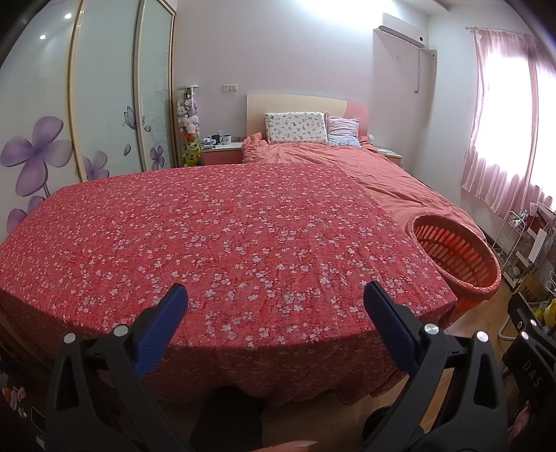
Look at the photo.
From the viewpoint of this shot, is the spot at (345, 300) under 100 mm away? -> No.
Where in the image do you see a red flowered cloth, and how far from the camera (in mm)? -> (215, 243), 316 mm
